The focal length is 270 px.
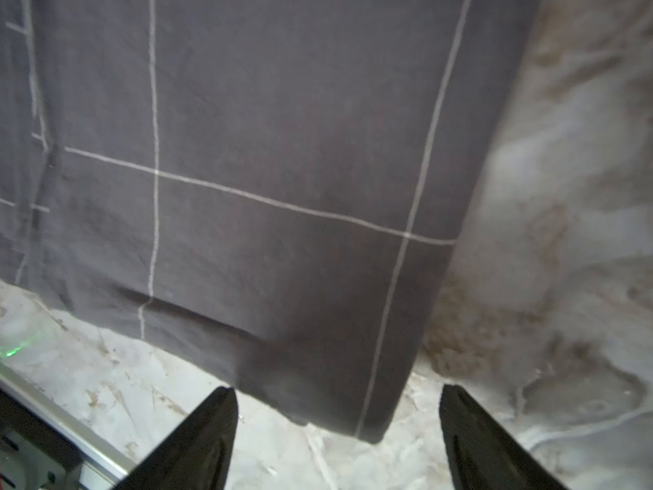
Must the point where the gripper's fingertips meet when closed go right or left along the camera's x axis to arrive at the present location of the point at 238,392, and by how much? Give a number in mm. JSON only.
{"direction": "left", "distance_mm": 47}

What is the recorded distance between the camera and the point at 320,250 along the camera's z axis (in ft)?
0.31

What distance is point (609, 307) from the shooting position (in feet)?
0.27

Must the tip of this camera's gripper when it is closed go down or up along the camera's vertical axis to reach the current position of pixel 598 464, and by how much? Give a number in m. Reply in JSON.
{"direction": "down", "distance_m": 0.023}

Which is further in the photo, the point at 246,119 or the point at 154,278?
the point at 154,278

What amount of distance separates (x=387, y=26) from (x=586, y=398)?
128mm

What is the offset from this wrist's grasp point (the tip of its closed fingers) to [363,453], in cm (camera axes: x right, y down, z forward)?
(1.1, 3.6, 2.7)

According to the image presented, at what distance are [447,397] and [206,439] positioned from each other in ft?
0.24

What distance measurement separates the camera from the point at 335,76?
75 millimetres

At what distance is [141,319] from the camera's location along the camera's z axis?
12.2cm

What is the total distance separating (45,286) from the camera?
130mm

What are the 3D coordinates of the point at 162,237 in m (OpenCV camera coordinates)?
(-0.058, -0.002, 0.101)

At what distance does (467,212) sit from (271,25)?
0.08 meters

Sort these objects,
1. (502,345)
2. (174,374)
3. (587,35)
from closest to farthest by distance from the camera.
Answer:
1. (587,35)
2. (502,345)
3. (174,374)

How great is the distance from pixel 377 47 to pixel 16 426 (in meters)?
0.28

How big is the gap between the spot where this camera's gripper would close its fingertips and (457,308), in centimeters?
5.1

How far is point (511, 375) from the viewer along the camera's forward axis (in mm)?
96

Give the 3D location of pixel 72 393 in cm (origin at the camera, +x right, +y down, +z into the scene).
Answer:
(-15.3, 8.4, 17.4)

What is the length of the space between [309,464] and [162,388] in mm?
85

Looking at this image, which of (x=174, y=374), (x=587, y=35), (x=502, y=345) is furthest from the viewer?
(x=174, y=374)

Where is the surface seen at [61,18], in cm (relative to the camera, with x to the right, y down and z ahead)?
(-8.0, -6.4, 8.7)

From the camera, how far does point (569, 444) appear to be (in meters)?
0.10

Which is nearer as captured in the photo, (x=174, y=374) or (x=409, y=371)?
(x=409, y=371)

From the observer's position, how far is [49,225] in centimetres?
11.0

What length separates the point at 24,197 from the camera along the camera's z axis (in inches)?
4.31

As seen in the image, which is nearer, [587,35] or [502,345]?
[587,35]

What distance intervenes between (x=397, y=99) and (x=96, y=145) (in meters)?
0.10
